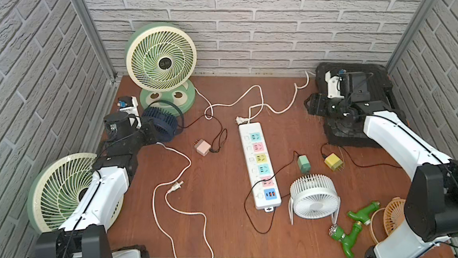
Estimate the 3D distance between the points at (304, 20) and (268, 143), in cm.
47.0
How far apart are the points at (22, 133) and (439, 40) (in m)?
1.28
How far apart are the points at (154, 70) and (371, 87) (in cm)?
80.3
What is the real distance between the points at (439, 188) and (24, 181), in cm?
94.5
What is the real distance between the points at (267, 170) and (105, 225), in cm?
54.6
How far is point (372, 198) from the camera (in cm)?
89.6
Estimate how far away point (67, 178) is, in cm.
74.5
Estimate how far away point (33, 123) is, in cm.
79.5
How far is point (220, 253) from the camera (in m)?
0.80
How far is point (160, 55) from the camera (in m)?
0.92
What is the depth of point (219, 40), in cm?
113.1
